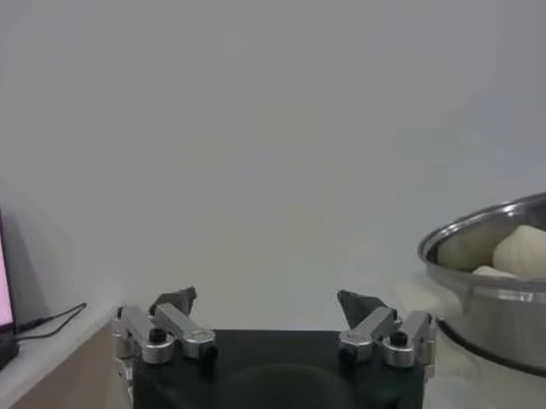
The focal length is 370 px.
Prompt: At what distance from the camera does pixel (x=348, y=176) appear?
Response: It's 66.0cm away.

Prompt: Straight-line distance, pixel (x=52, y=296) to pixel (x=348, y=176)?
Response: Roughly 61.1cm in a straight line.

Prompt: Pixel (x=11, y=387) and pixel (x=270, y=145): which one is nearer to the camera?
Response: Pixel (x=11, y=387) sits closer.

